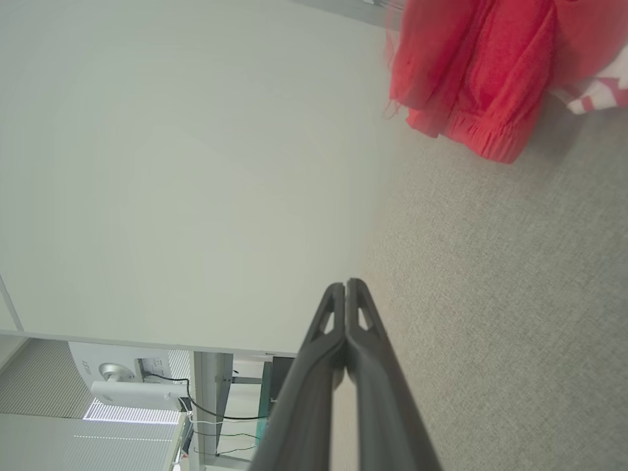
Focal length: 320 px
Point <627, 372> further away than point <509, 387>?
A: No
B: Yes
A: No
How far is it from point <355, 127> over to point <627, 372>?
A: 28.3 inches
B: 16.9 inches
A: 28.3 inches
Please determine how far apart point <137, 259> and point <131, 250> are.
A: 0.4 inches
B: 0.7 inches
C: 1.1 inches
C: 1.1 inches
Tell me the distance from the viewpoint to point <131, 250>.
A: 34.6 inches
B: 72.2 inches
A: 34.6 inches
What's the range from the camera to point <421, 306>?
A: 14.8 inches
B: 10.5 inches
B: 10.5 inches
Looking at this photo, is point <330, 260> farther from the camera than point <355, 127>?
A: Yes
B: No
A: Yes
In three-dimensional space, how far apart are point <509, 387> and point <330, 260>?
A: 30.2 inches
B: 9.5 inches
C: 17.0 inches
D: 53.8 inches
A: 30.2 inches
